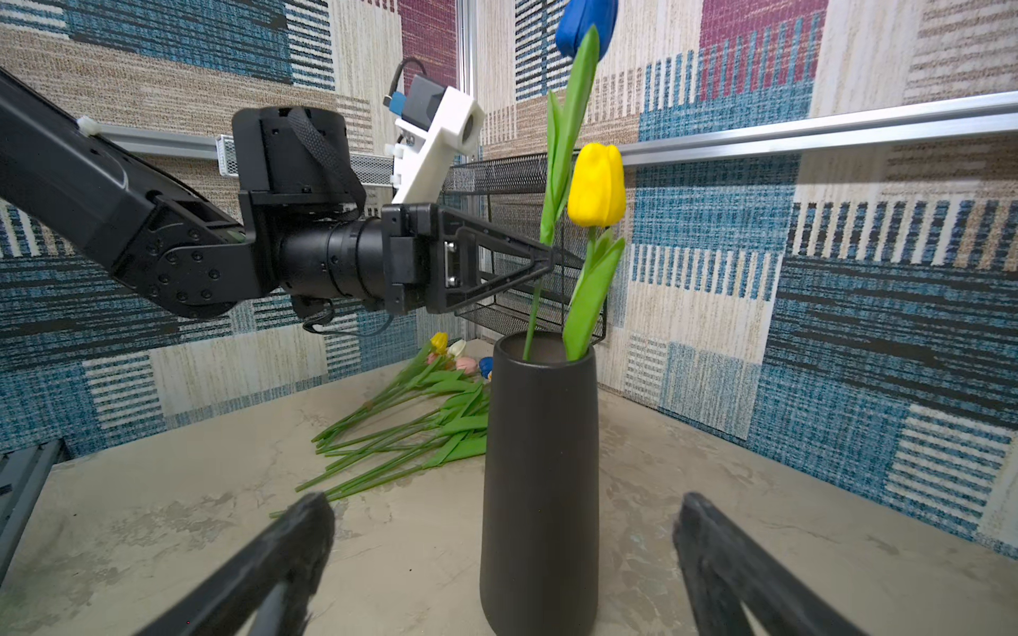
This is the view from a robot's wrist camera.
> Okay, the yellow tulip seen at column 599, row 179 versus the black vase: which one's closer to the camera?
The yellow tulip is the nearer one.
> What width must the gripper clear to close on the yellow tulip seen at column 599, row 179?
Looks like 2.9 cm.
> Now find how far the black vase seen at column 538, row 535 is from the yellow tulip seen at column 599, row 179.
Best guess: 21.4 cm.
